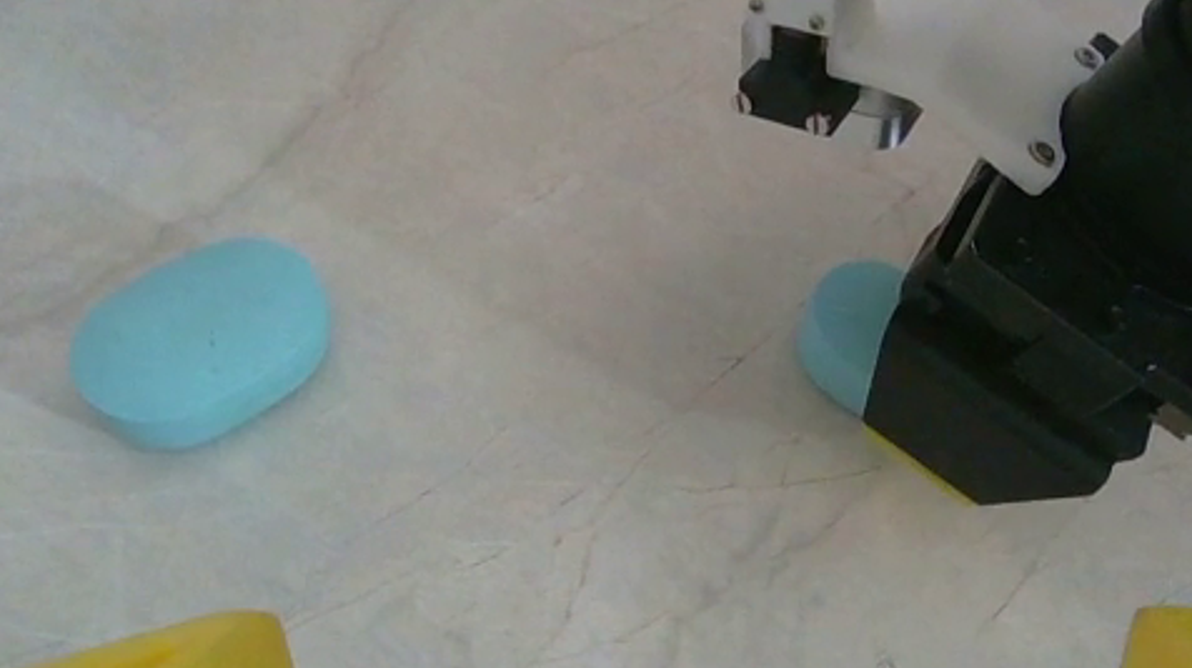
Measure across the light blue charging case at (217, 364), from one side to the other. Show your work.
Physical size ≈ 4.4 cm
Opposite edges: (158, 266), (249, 418)
Size in pixels = √((249 - 158)² + (418 - 266)²) = 177 px
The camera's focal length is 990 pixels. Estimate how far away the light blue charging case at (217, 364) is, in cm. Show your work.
Depth = focal length · physical size / size in pixels = 990 · 4.4 / 177 = 24.6 cm
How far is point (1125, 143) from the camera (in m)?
0.19
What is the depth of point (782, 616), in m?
0.25
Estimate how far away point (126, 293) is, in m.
0.23
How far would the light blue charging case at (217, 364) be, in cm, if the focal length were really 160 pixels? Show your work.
Depth = focal length · physical size / size in pixels = 160 · 4.4 / 177 = 4.0 cm
